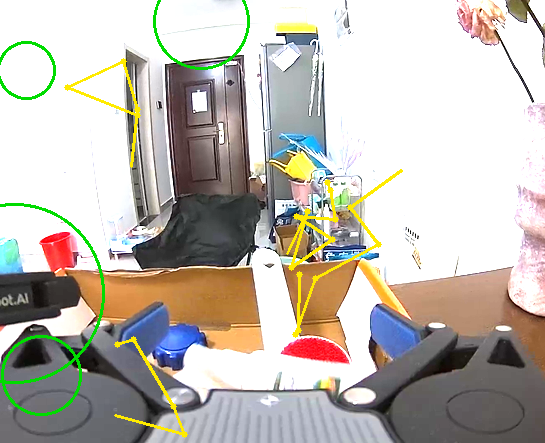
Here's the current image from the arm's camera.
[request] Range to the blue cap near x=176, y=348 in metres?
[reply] 0.24 metres.
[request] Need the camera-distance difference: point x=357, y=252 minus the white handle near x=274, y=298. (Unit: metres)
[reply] 1.45 metres.
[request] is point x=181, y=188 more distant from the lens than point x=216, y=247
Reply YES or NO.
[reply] YES.
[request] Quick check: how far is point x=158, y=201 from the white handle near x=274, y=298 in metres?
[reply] 3.89 metres.
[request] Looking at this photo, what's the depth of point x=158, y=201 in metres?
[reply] 3.82 metres.
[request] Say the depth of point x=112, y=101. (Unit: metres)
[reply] 2.54 metres.
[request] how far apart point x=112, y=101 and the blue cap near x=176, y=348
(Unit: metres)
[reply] 3.01 metres.
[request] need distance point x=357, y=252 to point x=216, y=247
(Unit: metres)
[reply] 0.78 metres.
